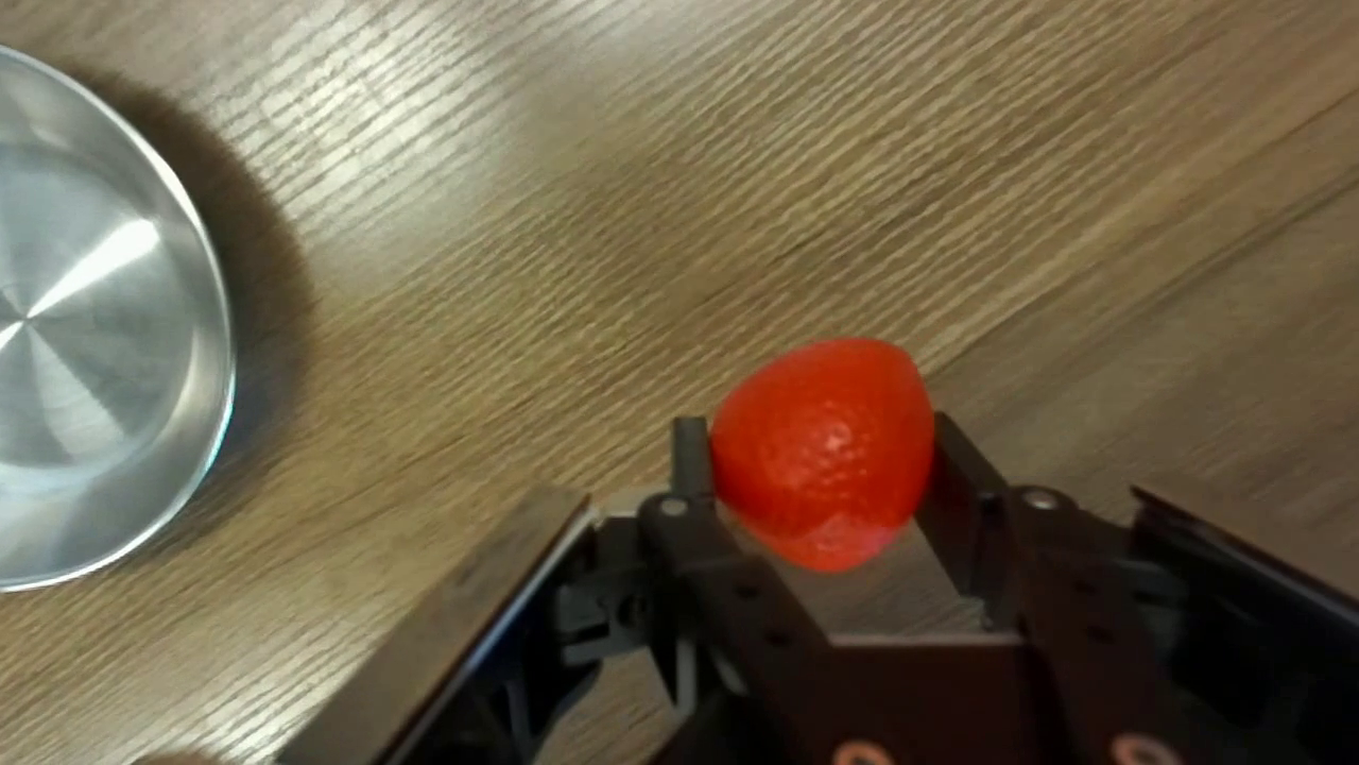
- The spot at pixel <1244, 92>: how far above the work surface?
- Its height is 0 millimeters.
